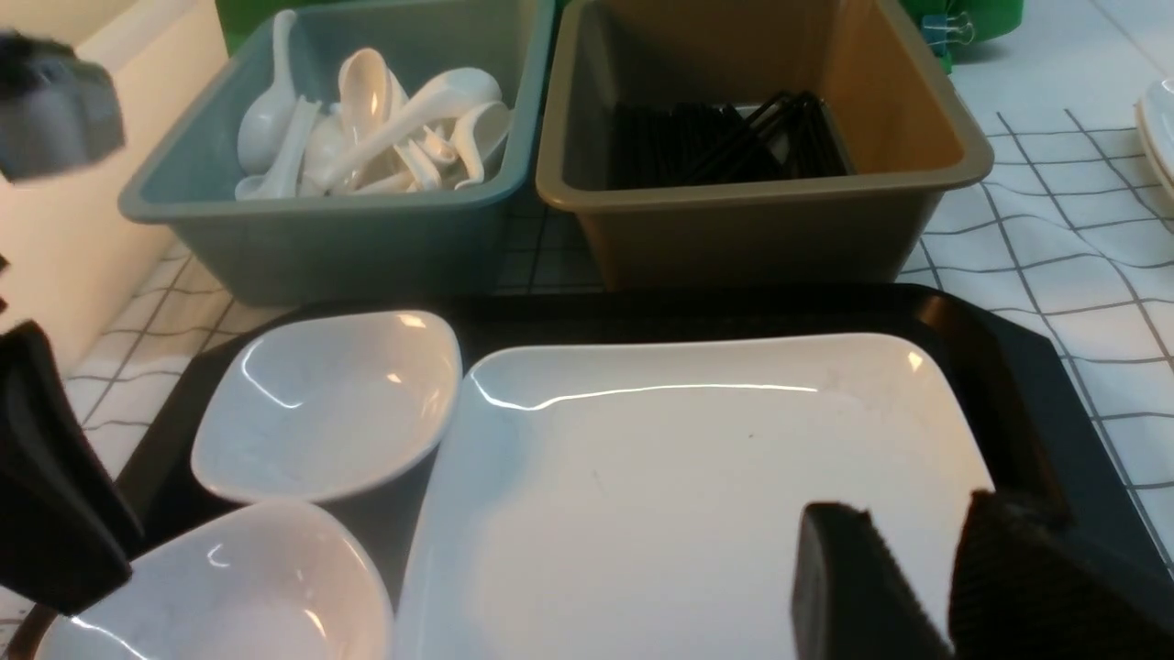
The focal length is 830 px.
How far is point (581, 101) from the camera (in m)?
0.562
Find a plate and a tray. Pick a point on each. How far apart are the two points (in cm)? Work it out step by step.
Plate: at (637, 459), depth ≈ 41.3 cm
Tray: at (1041, 447), depth ≈ 35.7 cm
Difference across the image ≈ 17.0 cm
Depth difference = 41.3 - 35.7 = 5.6 cm
Total distance = √(difference across the image² + depth difference²) = √(17.0² + 5.6²) = 17.9 cm
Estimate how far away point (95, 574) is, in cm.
23.6
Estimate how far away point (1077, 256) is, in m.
0.503
